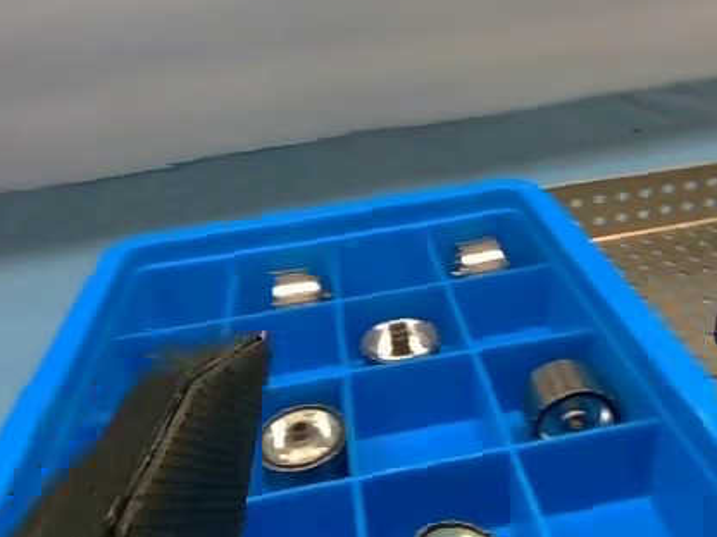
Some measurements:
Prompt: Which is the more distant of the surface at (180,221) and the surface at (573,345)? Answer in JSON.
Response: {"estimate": "surface at (180,221)"}

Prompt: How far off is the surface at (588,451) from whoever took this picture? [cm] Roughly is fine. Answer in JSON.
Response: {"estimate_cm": 22}

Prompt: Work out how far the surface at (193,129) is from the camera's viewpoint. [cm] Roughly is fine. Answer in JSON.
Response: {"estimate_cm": 62}

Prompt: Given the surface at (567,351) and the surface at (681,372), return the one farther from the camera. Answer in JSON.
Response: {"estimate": "surface at (567,351)"}

